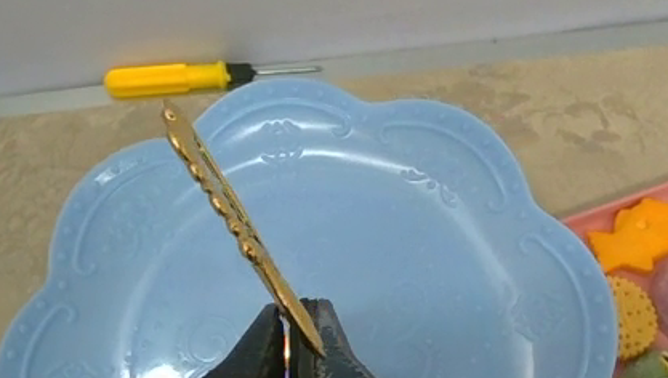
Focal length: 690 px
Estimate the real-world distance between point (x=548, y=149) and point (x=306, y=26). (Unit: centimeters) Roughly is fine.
Best guess: 18cm.
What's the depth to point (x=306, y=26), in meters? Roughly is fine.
The camera is 0.47m from point (x=306, y=26).
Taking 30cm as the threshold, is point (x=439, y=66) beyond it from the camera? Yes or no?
Yes.
